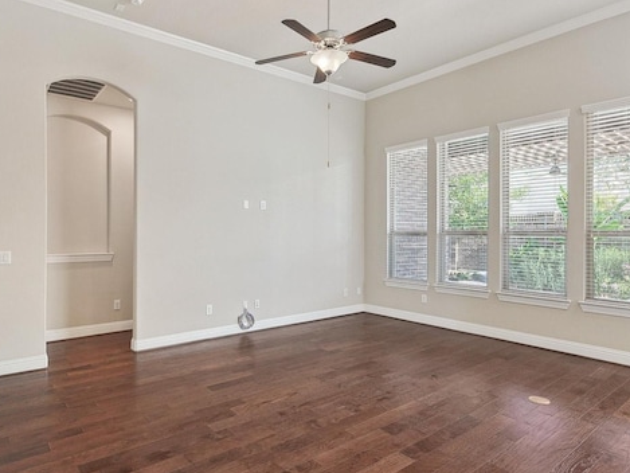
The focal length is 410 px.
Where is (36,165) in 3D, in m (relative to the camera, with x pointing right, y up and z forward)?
(-2.69, 0.68, 3.75)

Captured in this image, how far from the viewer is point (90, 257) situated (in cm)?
527

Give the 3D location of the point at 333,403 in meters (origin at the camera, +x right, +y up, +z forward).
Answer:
(0.14, -1.31, 3.27)

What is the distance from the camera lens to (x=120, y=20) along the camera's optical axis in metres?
4.23

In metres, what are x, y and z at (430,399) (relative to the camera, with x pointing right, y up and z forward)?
(0.91, -1.30, 3.40)

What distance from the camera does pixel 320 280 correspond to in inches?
250

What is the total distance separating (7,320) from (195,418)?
2179 mm

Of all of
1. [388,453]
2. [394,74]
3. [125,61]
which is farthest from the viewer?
[394,74]

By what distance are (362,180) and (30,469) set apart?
5.77 meters

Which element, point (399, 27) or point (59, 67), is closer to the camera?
point (59, 67)

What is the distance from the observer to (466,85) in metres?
5.67

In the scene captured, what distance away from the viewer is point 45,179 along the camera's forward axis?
3795 millimetres

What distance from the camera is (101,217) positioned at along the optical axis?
5476 mm

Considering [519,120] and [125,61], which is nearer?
[125,61]

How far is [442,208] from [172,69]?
407 centimetres

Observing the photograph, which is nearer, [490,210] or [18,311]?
[18,311]

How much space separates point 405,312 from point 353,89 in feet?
11.8

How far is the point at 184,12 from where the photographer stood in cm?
416

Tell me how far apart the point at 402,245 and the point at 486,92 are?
242 cm

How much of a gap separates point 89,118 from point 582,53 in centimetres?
592

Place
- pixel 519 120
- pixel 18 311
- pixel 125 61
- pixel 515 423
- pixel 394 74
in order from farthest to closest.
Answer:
pixel 394 74 > pixel 519 120 > pixel 125 61 > pixel 18 311 > pixel 515 423

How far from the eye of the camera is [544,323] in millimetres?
4994

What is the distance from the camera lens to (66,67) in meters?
3.94
